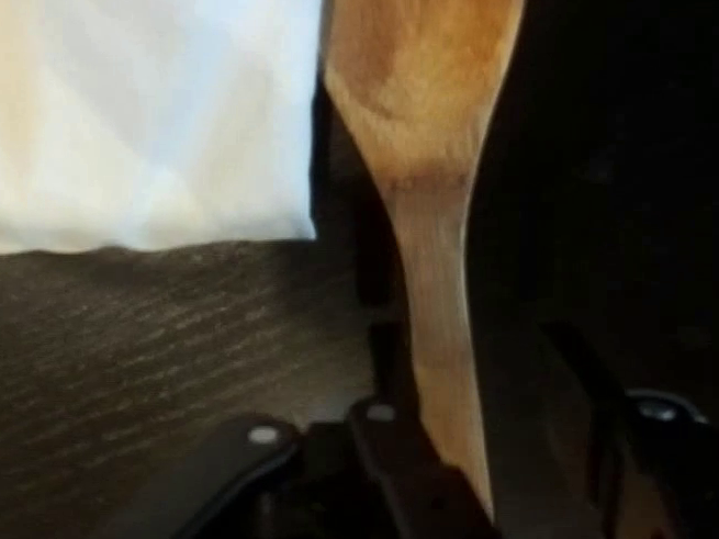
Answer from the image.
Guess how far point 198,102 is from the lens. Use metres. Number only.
0.137
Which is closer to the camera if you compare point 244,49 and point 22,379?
point 244,49
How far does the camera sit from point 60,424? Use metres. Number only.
0.188
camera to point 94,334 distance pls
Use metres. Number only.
0.180
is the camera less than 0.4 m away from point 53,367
yes
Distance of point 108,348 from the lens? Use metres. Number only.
0.181
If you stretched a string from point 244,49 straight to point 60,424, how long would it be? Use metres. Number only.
0.104
